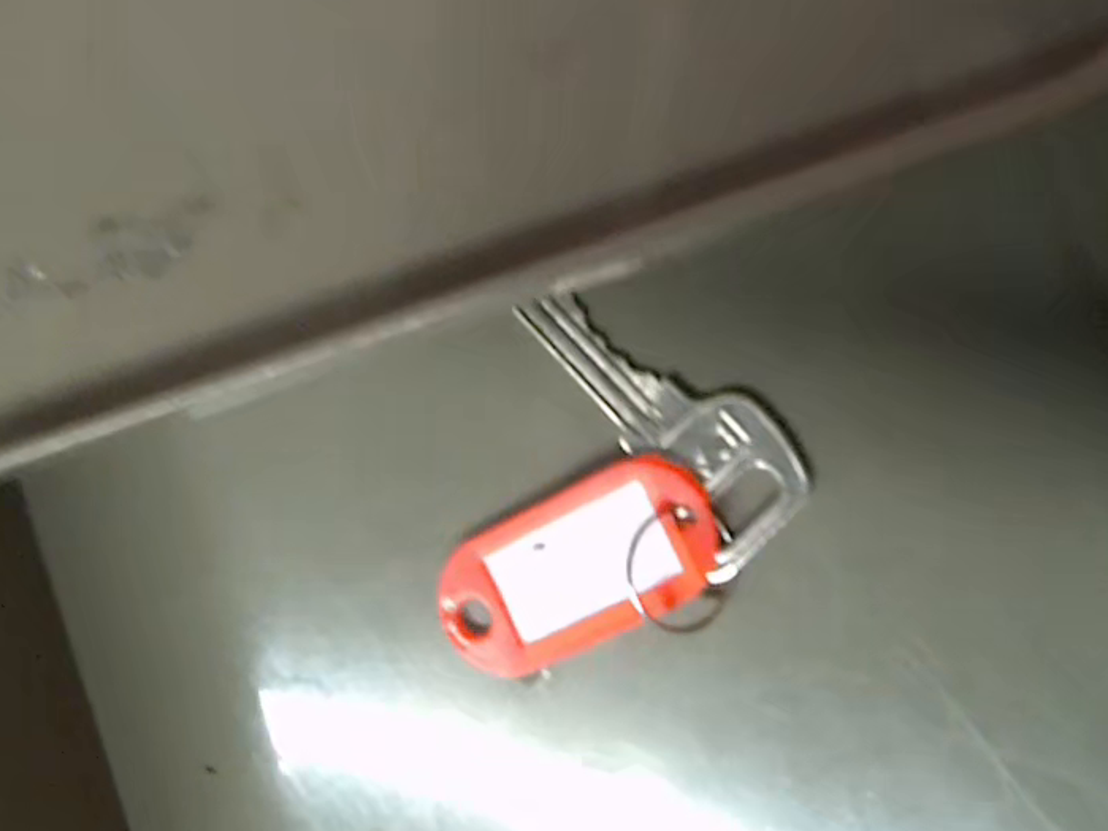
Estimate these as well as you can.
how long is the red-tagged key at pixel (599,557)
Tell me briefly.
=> Judging from the image, the red-tagged key at pixel (599,557) is about 0.049 m long.
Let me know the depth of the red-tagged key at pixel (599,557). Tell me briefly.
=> The depth of the red-tagged key at pixel (599,557) is 0.166 m.
